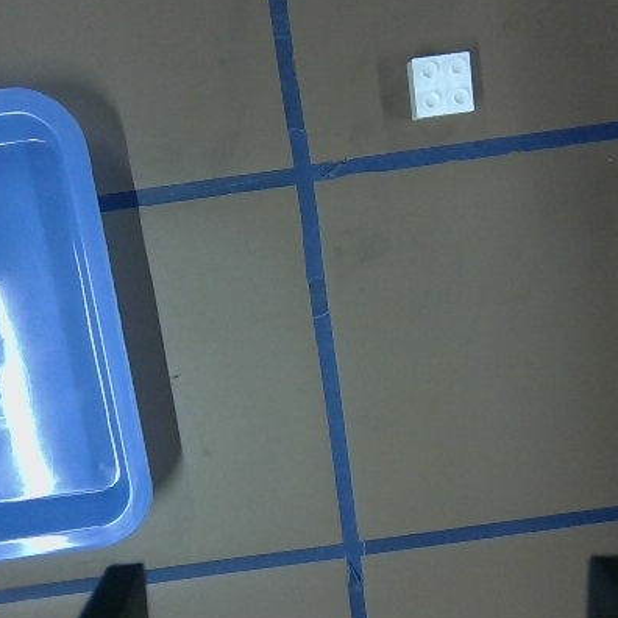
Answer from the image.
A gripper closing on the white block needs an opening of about 3.5 centimeters.
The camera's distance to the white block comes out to 39.3 centimeters.
